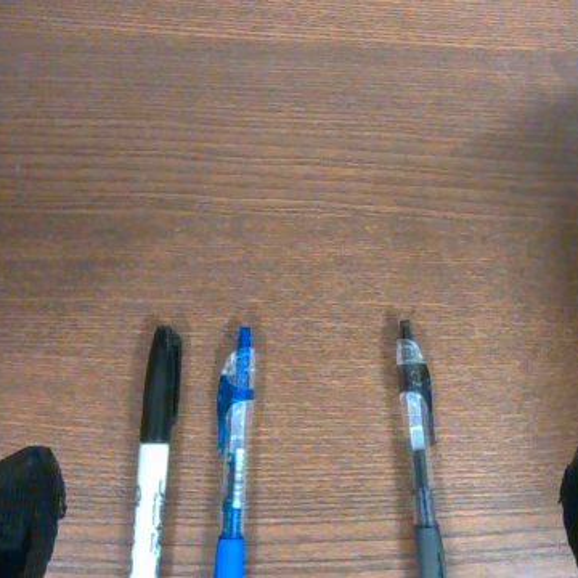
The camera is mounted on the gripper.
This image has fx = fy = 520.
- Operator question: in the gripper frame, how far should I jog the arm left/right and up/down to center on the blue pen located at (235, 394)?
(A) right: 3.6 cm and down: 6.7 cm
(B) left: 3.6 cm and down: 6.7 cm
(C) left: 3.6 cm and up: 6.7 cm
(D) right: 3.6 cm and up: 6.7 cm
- (B) left: 3.6 cm and down: 6.7 cm
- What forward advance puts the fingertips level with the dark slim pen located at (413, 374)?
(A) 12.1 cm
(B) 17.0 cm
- (A) 12.1 cm
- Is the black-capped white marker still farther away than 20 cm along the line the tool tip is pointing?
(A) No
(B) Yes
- (A) No
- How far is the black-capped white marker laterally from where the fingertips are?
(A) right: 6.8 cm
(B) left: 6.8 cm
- (B) left: 6.8 cm
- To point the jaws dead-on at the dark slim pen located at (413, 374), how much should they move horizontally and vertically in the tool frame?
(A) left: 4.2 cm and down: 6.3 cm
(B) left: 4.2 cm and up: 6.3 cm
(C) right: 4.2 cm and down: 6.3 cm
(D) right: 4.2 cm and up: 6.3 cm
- (C) right: 4.2 cm and down: 6.3 cm
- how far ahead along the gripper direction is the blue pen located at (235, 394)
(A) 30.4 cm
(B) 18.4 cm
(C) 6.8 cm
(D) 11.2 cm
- (D) 11.2 cm
